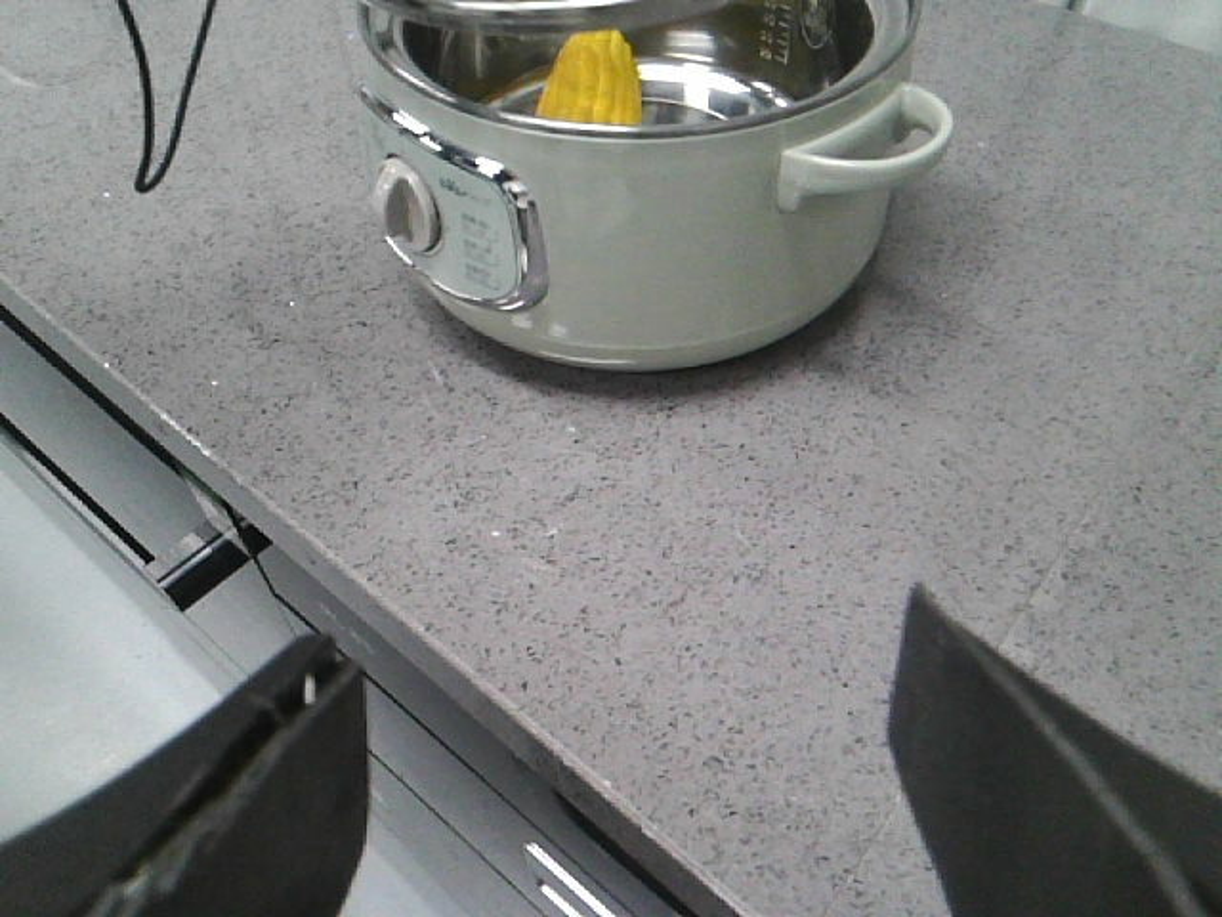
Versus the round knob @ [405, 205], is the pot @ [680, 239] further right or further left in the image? right
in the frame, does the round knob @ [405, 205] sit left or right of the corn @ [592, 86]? left
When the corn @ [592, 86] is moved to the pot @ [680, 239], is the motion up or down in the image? down
